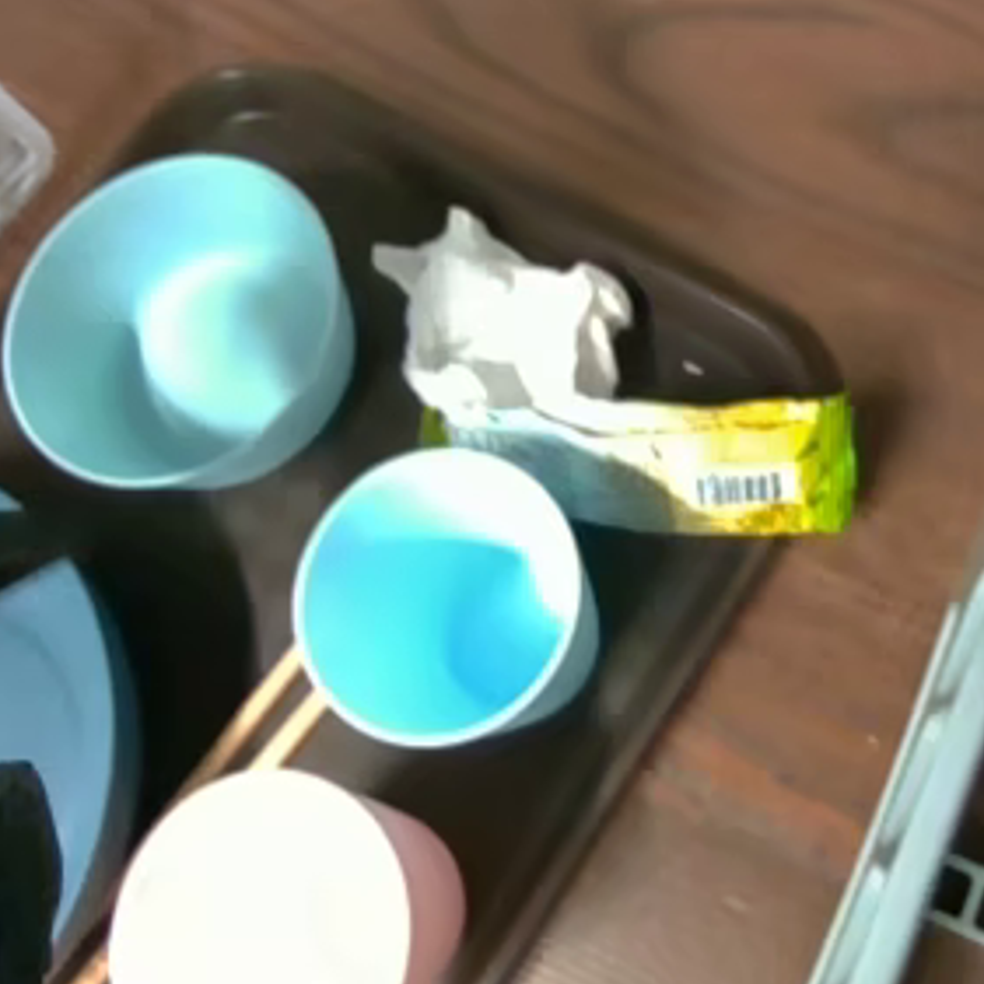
- the small light-blue bowl at [176, 337] measured width: 5 inches
- the small light-blue bowl at [176, 337] depth: 17 inches
